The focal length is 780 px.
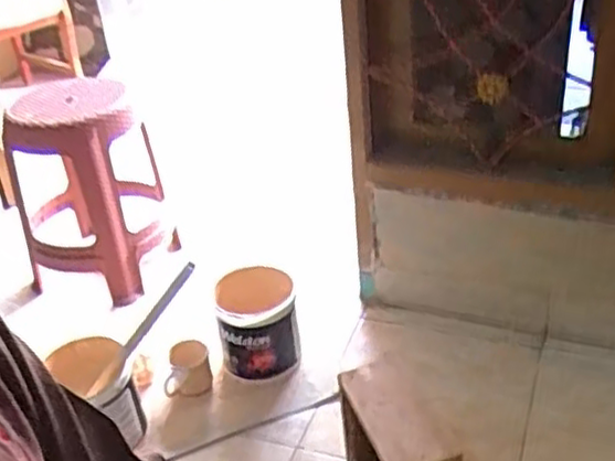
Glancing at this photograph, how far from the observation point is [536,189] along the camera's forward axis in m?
1.430

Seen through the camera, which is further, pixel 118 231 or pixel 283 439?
pixel 118 231

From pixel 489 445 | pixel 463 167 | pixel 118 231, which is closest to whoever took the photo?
pixel 489 445

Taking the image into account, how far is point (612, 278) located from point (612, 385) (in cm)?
21.1

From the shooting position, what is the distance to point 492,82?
1340mm

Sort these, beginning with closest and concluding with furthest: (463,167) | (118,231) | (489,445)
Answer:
(489,445)
(463,167)
(118,231)

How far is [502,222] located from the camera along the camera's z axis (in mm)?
1491

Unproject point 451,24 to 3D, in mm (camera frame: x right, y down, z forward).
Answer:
(232, -333, 1252)

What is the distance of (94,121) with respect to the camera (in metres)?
1.702

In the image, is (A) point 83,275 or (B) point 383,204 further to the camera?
(A) point 83,275

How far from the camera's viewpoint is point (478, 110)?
55.21 inches

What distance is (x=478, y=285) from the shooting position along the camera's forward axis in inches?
63.12

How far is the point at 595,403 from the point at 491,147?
1.611 ft

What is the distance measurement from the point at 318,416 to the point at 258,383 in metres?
0.147

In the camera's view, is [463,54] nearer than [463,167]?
Yes

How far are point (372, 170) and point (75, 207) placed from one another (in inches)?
36.80

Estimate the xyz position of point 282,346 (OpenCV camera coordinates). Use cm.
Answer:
(-4.9, 22.3, 148.4)

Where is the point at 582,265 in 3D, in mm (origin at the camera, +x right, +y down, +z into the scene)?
(526, 67, 1484)

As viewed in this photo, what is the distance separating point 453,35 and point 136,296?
3.274ft

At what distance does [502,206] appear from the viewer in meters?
1.470

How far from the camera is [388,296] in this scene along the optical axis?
1721 millimetres

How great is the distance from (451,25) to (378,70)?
23.0 cm

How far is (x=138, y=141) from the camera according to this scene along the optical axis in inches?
77.69
